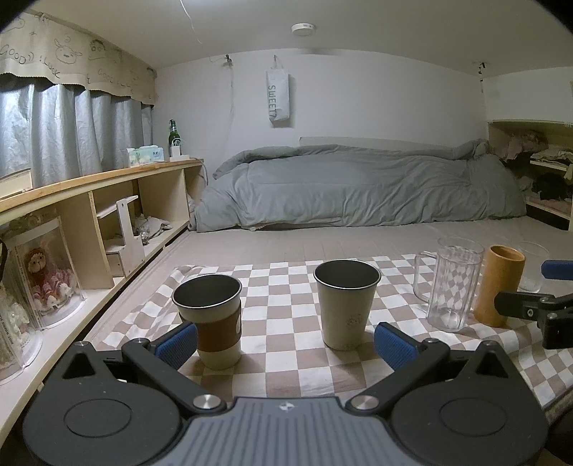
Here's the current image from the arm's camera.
the spot at pixel x=118, y=253 observed depth: 607 mm
the spot at pixel x=163, y=213 observed depth: 1184 mm
the spot at pixel x=224, y=160 observed depth: 1441 mm
the spot at pixel x=501, y=218 observed depth: 1130 mm
